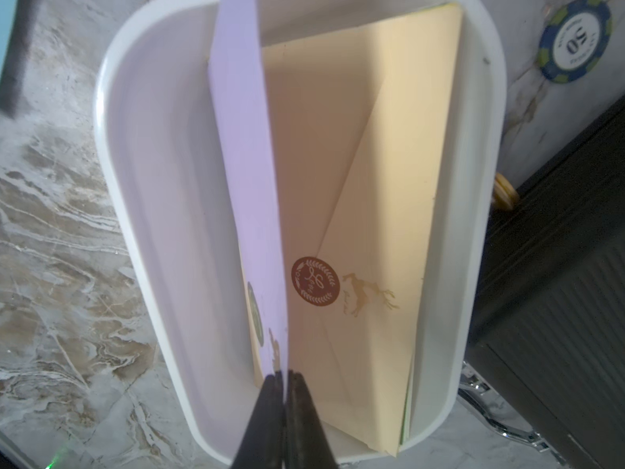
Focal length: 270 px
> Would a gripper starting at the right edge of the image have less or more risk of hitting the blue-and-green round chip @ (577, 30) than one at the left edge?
more
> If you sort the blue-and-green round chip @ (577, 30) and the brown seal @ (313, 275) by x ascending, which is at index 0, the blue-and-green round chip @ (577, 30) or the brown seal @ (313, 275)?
the brown seal
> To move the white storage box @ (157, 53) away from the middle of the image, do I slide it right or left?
left
